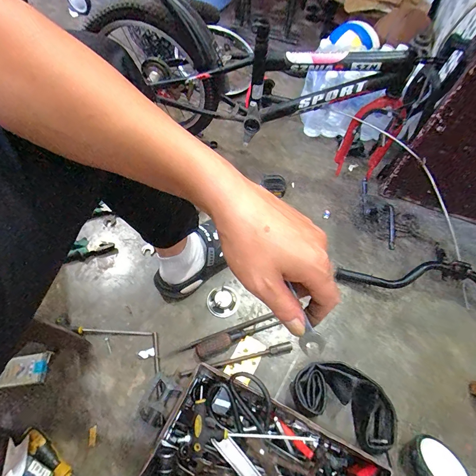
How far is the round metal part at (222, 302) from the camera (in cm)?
69.7
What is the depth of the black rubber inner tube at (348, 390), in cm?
58.5
